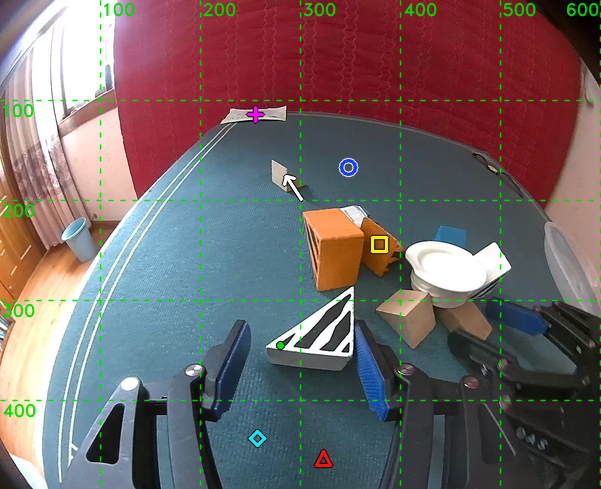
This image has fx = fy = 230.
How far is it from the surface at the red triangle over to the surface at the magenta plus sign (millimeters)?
A string stretched from the surface at the red triangle to the surface at the magenta plus sign would measure 570 mm.

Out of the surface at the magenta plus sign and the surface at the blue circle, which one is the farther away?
Of the two, the surface at the magenta plus sign and the surface at the blue circle, the farther is the surface at the magenta plus sign.

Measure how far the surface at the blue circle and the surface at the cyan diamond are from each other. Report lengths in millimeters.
The 3D distance between the surface at the blue circle and the surface at the cyan diamond comes to 299 mm.

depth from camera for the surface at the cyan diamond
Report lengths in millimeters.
The image puts the surface at the cyan diamond at a depth of 93 mm.

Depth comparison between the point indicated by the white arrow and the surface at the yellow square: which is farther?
Between the surface at the yellow square and the point indicated by the white arrow, the one that lies farther from the camera is the point indicated by the white arrow.

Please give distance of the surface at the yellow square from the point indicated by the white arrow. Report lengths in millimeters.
Between the surface at the yellow square and the point indicated by the white arrow, the distance is 122 mm.

